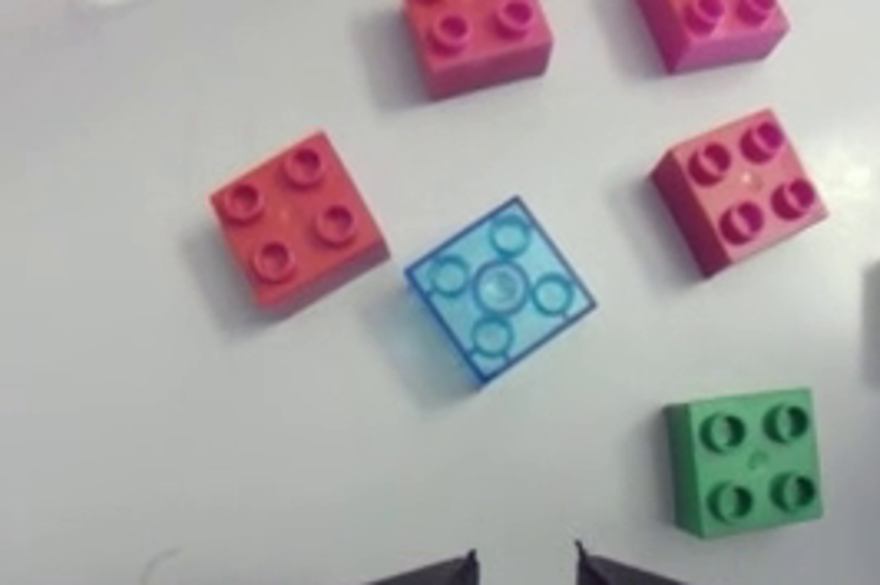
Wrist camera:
- gripper opening for the translucent blue brick at pixel 501,285: 31 mm.
- dist the translucent blue brick at pixel 501,285 to the green brick at pixel 742,441: 65 mm.
- the translucent blue brick at pixel 501,285 z-depth: 166 mm.
